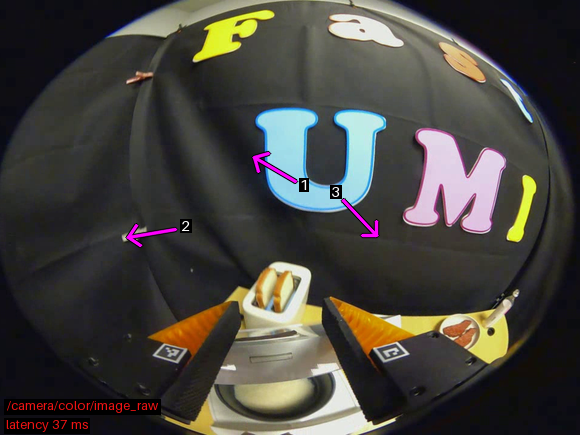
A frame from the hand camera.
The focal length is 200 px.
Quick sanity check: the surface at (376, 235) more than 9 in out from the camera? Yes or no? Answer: yes
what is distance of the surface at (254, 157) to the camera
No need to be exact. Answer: 20 in
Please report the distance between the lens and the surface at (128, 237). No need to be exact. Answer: 21 in
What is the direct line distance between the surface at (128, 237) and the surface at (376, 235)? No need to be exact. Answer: 33 in
